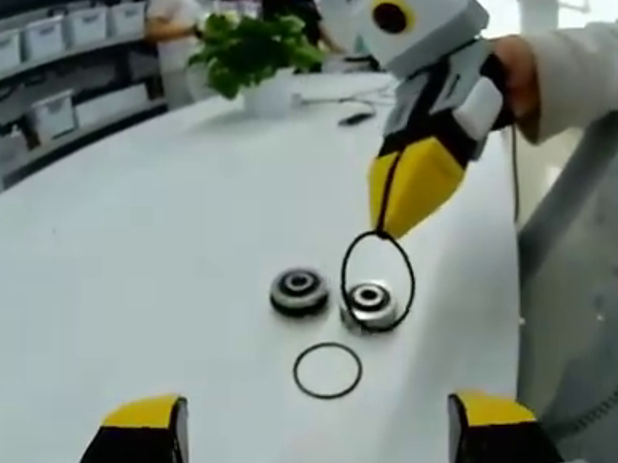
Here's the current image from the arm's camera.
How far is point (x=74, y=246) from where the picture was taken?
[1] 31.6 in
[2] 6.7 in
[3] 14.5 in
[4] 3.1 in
[3]
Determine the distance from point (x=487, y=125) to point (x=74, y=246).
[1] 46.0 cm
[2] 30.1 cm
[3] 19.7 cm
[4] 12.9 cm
[1]
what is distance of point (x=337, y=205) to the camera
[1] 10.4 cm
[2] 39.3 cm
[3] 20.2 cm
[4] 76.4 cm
[2]
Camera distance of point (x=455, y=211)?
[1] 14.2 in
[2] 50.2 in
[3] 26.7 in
[1]
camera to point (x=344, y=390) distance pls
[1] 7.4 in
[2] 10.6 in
[1]
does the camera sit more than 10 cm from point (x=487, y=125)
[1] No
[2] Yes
[2]
